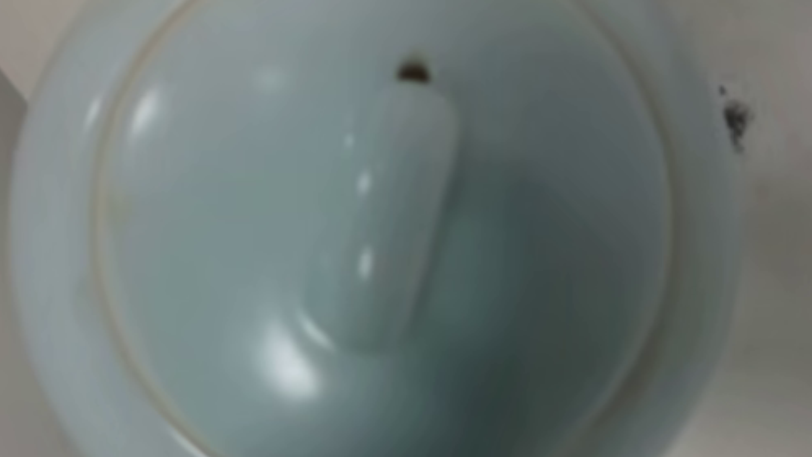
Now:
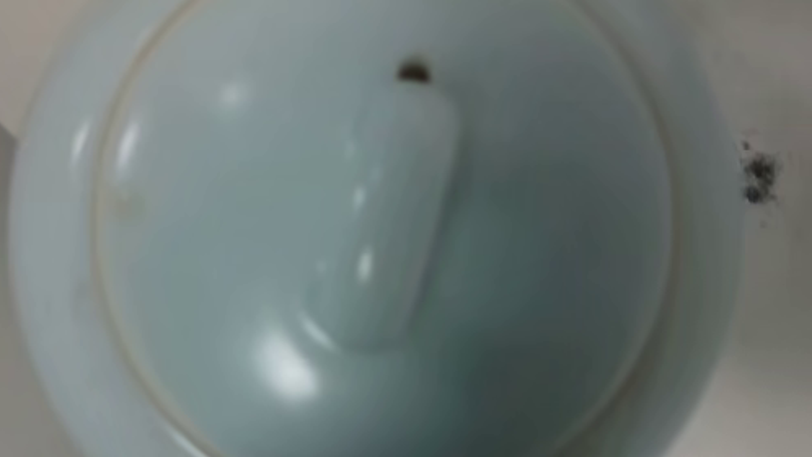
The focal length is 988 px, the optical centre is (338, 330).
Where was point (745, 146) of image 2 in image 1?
[722, 91]
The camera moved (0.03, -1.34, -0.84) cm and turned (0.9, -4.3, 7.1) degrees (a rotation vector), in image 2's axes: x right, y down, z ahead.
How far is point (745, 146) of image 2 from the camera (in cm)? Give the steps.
Same point in image 1: (722, 91)
Lens distortion: small
With the camera's turn undone = (722, 91) rotated by (-0.9, 4.3, -7.1) degrees = (775, 49)
Parallax in y = 49 - 146 = -97 px
Pixels from centre = 49 - 330 = -281 px
Depth = (focal length * move down - pixels from centre * move ahead) / parallax = (988 * (-1.34) - (-281) * (-0.84)) / (-97) = (-1323.92 - 236.04) / (-97) = -1559.96 / (-97) = 16.1 cm
